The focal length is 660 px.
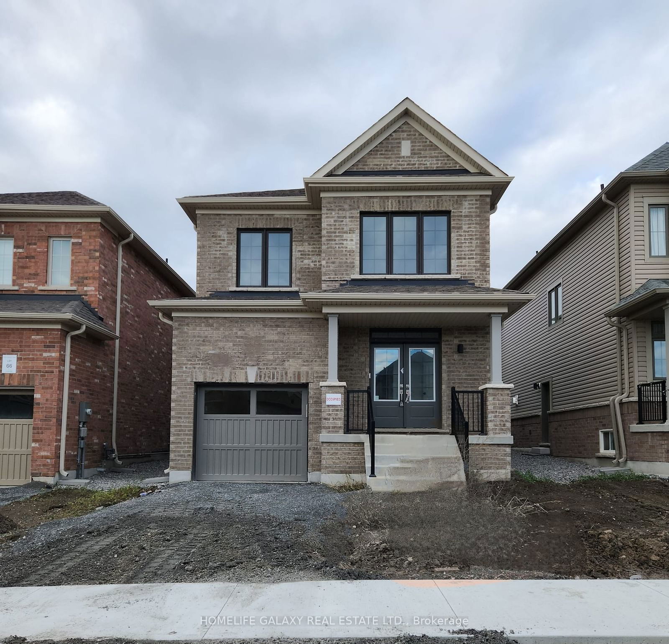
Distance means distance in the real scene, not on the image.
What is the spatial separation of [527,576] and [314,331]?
7.78m

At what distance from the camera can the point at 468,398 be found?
1335 cm

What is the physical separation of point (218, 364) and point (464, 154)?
701 cm

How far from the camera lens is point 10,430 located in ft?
47.5

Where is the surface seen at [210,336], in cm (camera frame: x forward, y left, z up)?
(1397, 261, -29)

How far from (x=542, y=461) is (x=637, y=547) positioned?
9636 millimetres

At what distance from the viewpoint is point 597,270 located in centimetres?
1708

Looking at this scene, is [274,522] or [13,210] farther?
[13,210]

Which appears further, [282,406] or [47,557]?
[282,406]

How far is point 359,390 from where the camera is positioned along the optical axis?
1311cm

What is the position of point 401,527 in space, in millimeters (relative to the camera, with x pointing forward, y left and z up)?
(8484, -857, -2623)

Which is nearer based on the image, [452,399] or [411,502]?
[411,502]

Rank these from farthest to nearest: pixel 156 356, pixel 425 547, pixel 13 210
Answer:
pixel 156 356
pixel 13 210
pixel 425 547

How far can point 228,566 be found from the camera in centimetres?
719

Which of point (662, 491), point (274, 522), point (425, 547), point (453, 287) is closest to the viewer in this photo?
point (425, 547)

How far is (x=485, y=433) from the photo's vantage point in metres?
12.8

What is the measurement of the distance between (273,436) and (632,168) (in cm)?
1017

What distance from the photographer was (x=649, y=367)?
14.8 meters

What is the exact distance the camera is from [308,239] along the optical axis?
1536 cm

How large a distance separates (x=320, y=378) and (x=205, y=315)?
9.08 feet

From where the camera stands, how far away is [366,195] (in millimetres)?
14562

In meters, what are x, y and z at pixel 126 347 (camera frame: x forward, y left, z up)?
(18.28, 5.71, -0.70)

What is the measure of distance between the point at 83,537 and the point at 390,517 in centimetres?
403
